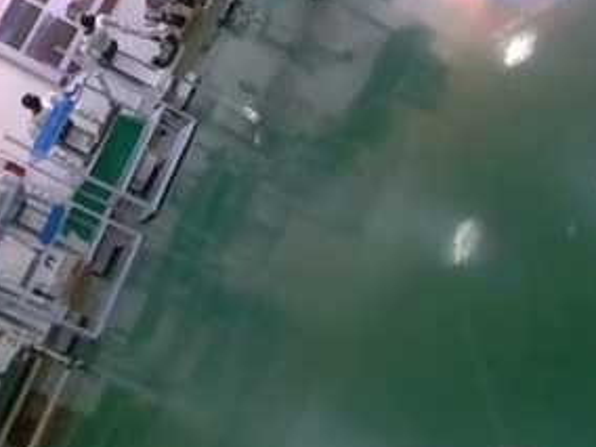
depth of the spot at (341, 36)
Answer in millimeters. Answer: 4611
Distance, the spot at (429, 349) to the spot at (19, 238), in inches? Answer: 216.4
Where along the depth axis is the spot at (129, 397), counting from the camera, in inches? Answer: 204.2
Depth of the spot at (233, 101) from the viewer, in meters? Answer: 6.300
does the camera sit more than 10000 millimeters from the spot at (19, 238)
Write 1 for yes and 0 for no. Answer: 0
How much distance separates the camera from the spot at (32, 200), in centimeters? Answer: 717.8
